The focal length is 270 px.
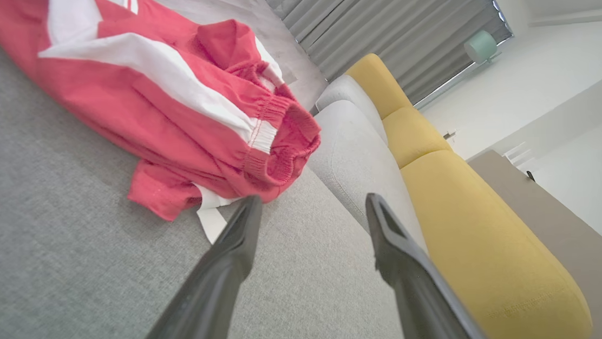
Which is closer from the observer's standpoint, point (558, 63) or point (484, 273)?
point (484, 273)

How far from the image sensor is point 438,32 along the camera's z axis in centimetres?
314.1

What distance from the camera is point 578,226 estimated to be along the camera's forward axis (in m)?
0.967

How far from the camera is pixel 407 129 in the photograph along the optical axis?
2.076m

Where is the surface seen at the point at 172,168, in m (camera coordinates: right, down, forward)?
(-0.089, 0.000, 0.187)

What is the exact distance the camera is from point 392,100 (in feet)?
8.818

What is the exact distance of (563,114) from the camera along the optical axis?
5.116ft

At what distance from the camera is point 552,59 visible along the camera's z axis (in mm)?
2036

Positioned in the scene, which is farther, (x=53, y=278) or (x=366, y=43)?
(x=366, y=43)

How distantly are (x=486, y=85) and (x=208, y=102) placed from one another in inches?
121.38

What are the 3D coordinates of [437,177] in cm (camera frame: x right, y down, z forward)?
(70.8, 4.3, 133.9)

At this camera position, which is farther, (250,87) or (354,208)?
(354,208)

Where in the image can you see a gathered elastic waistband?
(282, 137)

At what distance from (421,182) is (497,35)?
2.900 m

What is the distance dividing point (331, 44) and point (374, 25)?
0.552 metres

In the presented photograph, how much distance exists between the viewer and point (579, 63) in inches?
68.22

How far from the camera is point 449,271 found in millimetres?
845

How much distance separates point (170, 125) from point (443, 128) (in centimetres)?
267.9
